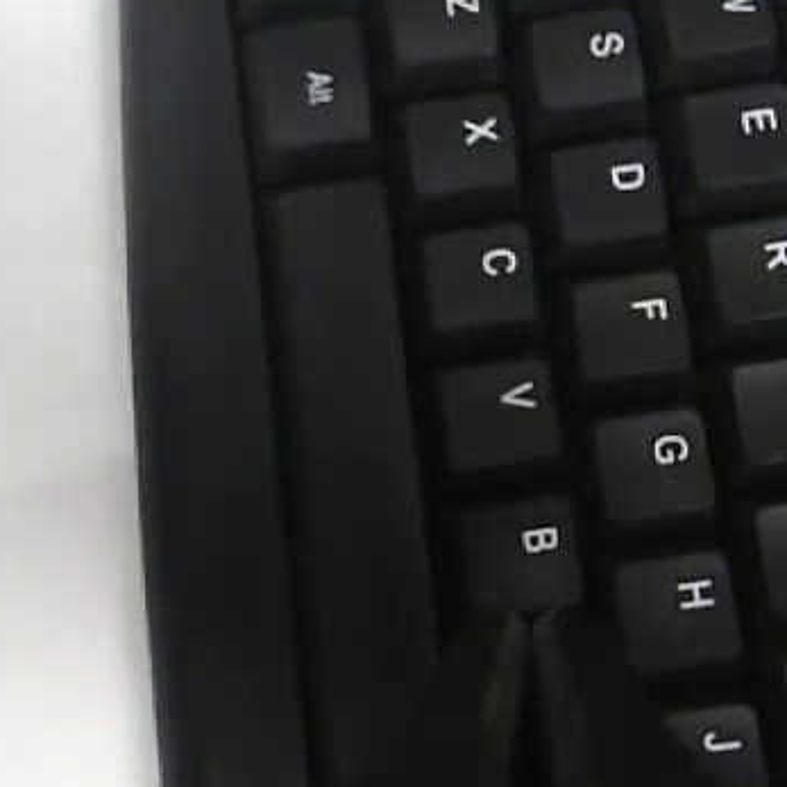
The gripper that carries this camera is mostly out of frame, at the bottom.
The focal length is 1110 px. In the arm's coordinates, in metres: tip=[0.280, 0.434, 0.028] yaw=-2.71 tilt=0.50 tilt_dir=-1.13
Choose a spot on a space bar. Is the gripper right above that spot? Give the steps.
Space bar: at (334, 393)
Spot straight below the gripper: (523, 729)
Error right in the image ≈ -0.026 m
Error up in the image ≈ 0.043 m
Image right, in the arm's axes = (cos(yaw), sin(yaw)) = (cos(-2.71), sin(-2.71)) = (-0.908, -0.418)
Image up, in the arm's axes = (-sin(yaw), cos(yaw)) = (0.418, -0.908)
Move = error right · image right + error up · image up = -0.026 · (-0.908, -0.418) + 0.043 · (0.418, -0.908) = (0.042, -0.028) m
Target = tip + move = (0.280, 0.434) + (0.042, -0.028) = (0.322, 0.406) m
Distance to move = √(0.042² + (-0.028)²) = 0.050 m
Lined up (within 0.02 m)? 0.050 ≥ 0.02, so no
